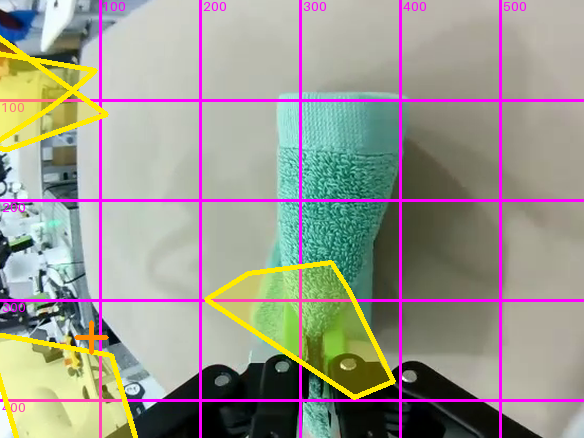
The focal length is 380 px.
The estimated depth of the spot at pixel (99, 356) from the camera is 199.8 cm.
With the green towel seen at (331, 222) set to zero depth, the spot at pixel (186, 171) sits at 28.8 cm.
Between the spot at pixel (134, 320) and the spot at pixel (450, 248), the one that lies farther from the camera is the spot at pixel (134, 320).
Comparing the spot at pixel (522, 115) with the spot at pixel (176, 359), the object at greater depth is the spot at pixel (176, 359).
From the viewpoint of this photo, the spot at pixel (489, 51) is 17.7 cm away.
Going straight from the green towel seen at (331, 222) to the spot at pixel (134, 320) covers 58.9 cm.
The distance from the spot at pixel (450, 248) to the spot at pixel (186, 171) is 29.5 cm.
